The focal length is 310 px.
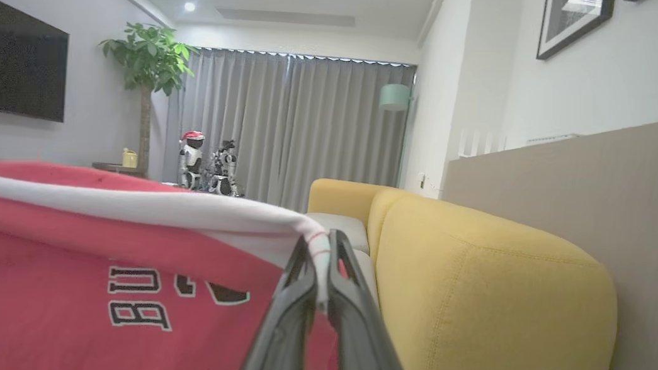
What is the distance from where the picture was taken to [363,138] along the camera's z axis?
12.578 ft

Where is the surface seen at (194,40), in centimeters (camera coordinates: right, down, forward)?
(-170.2, -181.5, 401.9)

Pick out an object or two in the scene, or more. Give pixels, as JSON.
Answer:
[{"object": "garment", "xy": [74, 304]}]

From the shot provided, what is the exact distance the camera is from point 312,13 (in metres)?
3.499

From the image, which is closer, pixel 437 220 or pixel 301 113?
pixel 437 220

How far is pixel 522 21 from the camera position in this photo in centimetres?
174.4

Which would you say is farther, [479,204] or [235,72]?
[235,72]

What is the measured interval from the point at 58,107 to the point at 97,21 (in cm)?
94.5

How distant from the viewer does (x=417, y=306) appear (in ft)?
1.886

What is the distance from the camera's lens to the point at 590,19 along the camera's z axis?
1.110 metres

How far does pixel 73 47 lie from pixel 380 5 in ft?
9.111

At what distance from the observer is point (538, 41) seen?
1537mm

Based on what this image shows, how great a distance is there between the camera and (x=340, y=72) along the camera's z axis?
388.9 cm

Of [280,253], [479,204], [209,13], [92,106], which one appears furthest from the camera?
[209,13]

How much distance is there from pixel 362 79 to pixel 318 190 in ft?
5.315

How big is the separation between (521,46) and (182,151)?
345.7 centimetres

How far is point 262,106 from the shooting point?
394.8 cm

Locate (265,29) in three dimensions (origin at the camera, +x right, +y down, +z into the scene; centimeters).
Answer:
(-78.0, -188.2, 394.0)
